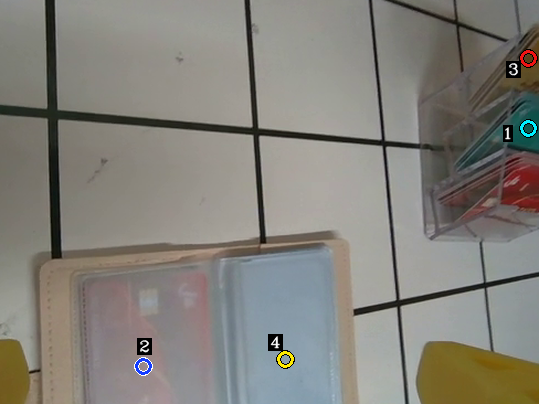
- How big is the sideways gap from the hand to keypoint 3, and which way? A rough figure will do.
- 18 cm right
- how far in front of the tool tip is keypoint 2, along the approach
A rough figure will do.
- roughly 6 cm
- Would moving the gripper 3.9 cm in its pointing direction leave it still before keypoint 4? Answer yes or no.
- yes
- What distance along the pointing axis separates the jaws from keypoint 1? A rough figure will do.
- roughly 18 cm
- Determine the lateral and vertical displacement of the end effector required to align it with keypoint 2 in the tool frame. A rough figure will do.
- 3 cm left, 7 cm down
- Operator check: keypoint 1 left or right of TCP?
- right
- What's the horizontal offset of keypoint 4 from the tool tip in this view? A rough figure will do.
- 3 cm right
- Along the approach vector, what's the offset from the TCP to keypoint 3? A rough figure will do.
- roughly 19 cm
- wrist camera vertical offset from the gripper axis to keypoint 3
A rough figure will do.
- 4 cm up
